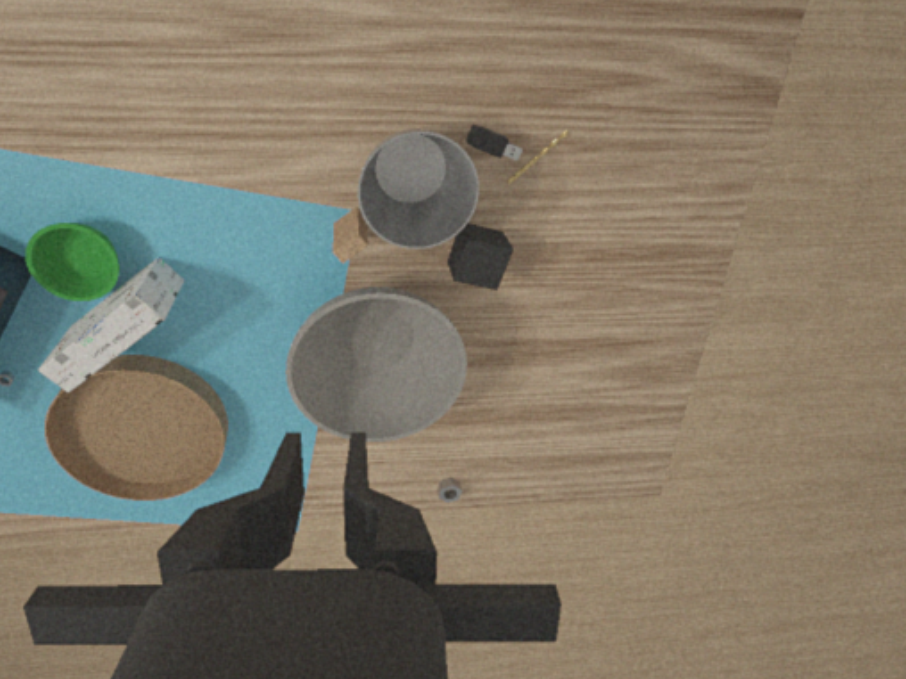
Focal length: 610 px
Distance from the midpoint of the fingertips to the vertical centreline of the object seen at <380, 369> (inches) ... 5
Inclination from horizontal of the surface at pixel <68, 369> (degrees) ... 0
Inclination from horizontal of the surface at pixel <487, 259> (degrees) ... 0
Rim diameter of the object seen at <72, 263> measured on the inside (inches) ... 2
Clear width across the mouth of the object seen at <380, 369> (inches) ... 5
